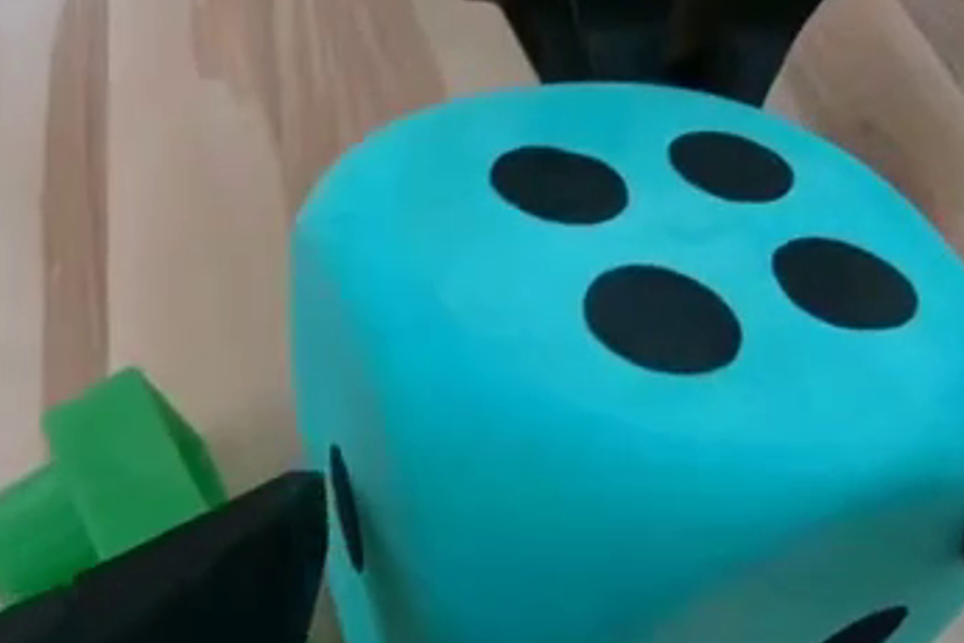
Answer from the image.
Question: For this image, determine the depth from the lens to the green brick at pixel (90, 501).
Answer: approximately 0.152 metres

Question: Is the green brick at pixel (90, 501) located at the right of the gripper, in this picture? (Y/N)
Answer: N

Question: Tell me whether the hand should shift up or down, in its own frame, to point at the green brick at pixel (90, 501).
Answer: down

